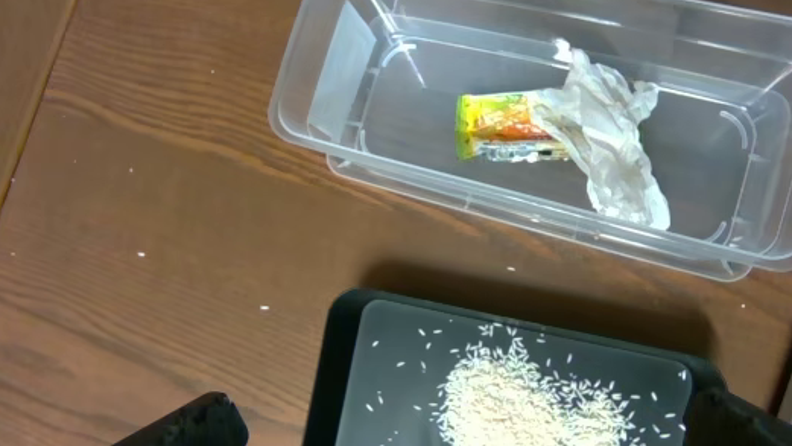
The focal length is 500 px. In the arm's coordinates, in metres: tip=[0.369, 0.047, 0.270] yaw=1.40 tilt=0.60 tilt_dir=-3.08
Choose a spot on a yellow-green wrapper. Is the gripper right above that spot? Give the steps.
Yellow-green wrapper: at (510, 128)
Going straight down, the gripper lands at: (514, 333)
Offset right in the picture: about -0.001 m
Offset up in the picture: about 0.146 m
Picture right, in the arm's axes = (cos(yaw), sin(yaw)) = (cos(1.40), sin(1.40)) = (0.170, 0.985)
Picture up, in the arm's axes = (-sin(yaw), cos(yaw)) = (-0.985, 0.170)
Move = offset right * picture right + offset up * picture up = -0.001 * (0.170, 0.985) + 0.146 * (-0.985, 0.170) = (-0.144, 0.024) m
Target = tip + move = (0.369, 0.047) + (-0.144, 0.024) = (0.225, 0.071) m
Length of the move = sqrt((-0.144)^2 + 0.024^2) = 0.146 m
Lined up (within 0.02 m)? 0.146 >= 0.02, so no
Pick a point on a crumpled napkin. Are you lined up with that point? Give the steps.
Crumpled napkin: at (614, 149)
Going straight down, the gripper lands at: (514, 333)
Offset right in the picture: about 0.067 m
Offset up in the picture: about 0.121 m
Picture right, in the arm's axes = (cos(yaw), sin(yaw)) = (cos(1.40), sin(1.40)) = (0.170, 0.985)
Picture up, in the arm's axes = (-sin(yaw), cos(yaw)) = (-0.985, 0.170)
Move = offset right * picture right + offset up * picture up = 0.067 * (0.170, 0.985) + 0.121 * (-0.985, 0.170) = (-0.108, 0.087) m
Target = tip + move = (0.369, 0.047) + (-0.108, 0.087) = (0.261, 0.134) m
Length of the move = sqrt((-0.108)^2 + 0.087^2) = 0.139 m
Lined up (within 0.02 m)? 0.139 >= 0.02, so no
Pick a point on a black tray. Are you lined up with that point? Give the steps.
Black tray: at (348, 410)
Going straight down, the gripper lands at: (514, 333)
Offset right in the picture: about -0.129 m
Offset up in the picture: about -0.062 m
Picture right, in the arm's axes = (cos(yaw), sin(yaw)) = (cos(1.40), sin(1.40)) = (0.170, 0.985)
Picture up, in the arm's axes = (-sin(yaw), cos(yaw)) = (-0.985, 0.170)
Move = offset right * picture right + offset up * picture up = -0.129 * (0.170, 0.985) + (-0.062) * (-0.985, 0.170) = (0.039, -0.138) m
Target = tip + move = (0.369, 0.047) + (0.039, -0.138) = (0.408, -0.091) m
Length of the move = sqrt(0.039^2 + (-0.138)^2) = 0.143 m
Lined up (within 0.02 m)? 0.143 >= 0.02, so no
